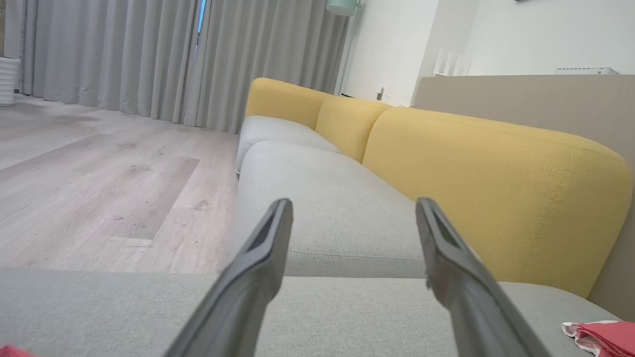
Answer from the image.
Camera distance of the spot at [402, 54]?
approximately 82.3 inches

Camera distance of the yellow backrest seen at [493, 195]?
approximately 30.9 inches

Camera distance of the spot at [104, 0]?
approximately 118.3 inches

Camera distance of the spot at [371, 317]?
approximately 13.9 inches

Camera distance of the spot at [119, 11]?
approximately 120.3 inches

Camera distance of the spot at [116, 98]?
approximately 127.2 inches

